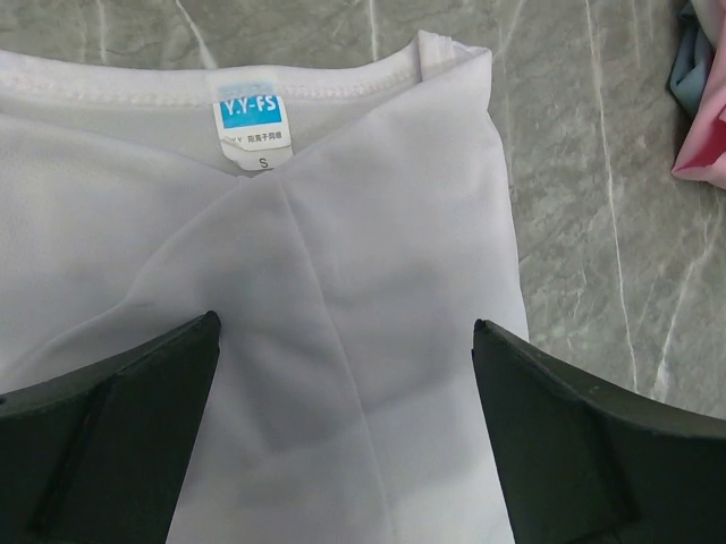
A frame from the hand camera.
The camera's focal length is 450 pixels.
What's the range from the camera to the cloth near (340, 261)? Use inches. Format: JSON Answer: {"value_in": 6.6}
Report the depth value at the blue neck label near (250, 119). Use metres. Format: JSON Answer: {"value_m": 0.163}
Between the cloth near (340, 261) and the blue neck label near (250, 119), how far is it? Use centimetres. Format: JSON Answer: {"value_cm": 6.2}
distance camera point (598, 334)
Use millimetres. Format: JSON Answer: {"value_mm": 246}
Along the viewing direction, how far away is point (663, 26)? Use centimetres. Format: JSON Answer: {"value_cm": 28.4}
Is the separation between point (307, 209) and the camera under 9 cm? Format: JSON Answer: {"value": false}
